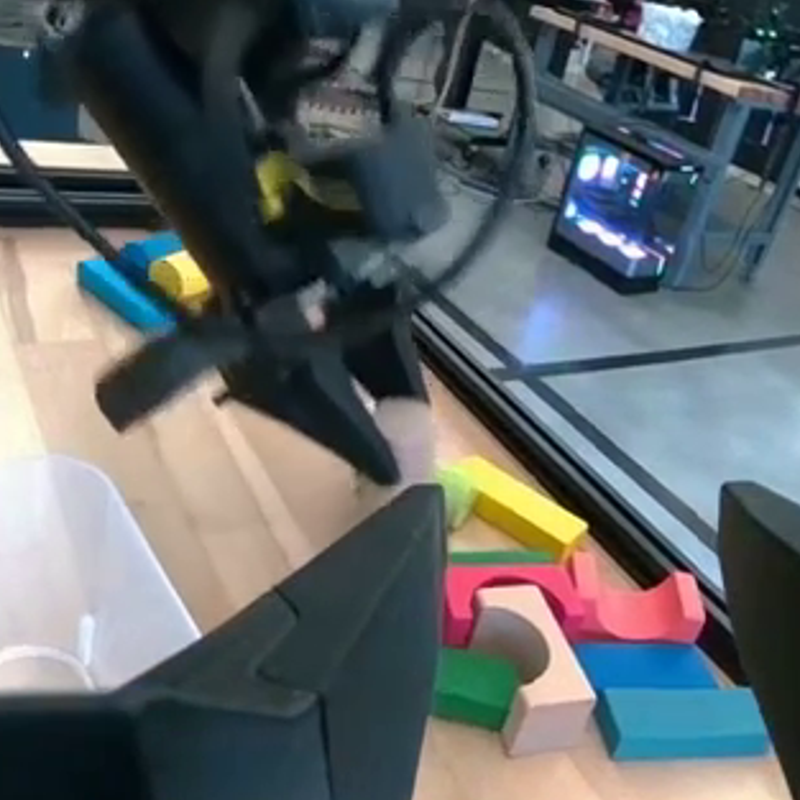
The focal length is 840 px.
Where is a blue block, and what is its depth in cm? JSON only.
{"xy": [660, 724], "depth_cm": 33.6}
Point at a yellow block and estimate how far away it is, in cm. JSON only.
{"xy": [548, 530], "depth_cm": 42.7}
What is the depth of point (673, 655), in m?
0.373
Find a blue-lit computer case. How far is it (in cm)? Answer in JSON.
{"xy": [632, 177], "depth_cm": 362.6}
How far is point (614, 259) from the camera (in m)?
3.626
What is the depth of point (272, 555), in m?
0.382
